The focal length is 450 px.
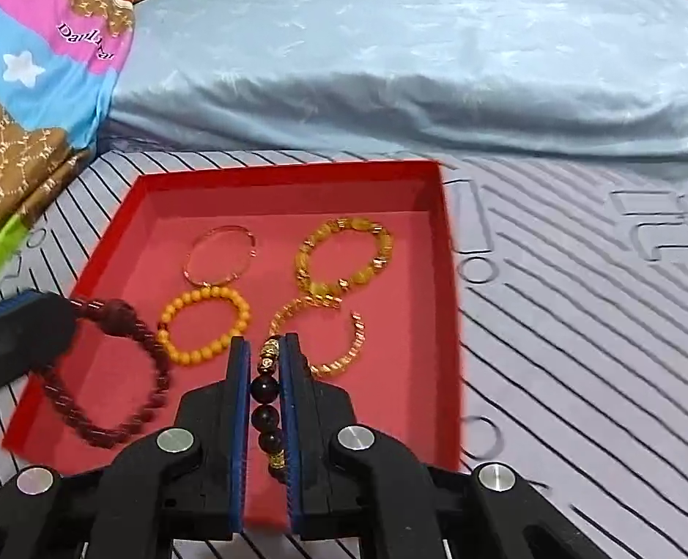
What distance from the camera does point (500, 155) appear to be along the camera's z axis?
0.453 metres

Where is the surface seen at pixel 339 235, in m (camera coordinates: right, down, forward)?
(-0.003, -0.032, 0.336)

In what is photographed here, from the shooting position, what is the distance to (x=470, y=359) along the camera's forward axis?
0.865 ft

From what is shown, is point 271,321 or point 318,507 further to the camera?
point 271,321

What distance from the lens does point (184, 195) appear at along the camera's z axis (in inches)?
13.65

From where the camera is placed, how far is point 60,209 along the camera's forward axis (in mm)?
398

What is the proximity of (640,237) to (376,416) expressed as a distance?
0.248 m

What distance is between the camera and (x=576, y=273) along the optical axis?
0.292 metres

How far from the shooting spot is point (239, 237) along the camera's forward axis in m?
0.344

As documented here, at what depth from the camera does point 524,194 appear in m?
0.345

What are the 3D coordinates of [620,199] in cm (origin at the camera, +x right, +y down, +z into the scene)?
(24.0, -6.0, 33.1)

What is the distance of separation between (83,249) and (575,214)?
420mm

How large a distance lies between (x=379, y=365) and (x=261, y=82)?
0.339m

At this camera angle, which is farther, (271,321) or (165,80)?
(165,80)

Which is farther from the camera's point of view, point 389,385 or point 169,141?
point 169,141

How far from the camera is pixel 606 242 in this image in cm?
30.6

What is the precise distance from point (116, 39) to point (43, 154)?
284mm
